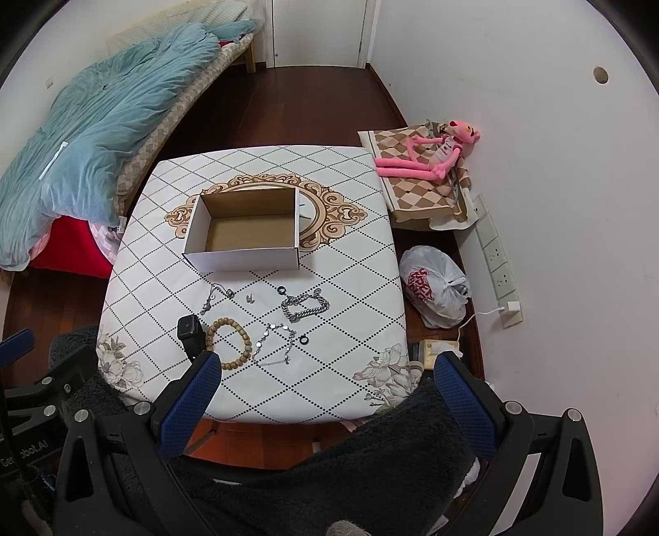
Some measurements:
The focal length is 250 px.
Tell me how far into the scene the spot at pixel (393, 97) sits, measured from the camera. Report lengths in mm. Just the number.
1370
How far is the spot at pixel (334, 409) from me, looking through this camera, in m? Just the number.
0.330
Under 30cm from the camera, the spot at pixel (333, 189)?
No.
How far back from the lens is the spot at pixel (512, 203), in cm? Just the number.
56.6
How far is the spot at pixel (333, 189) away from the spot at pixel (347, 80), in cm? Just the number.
190.2
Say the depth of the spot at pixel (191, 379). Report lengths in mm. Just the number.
82
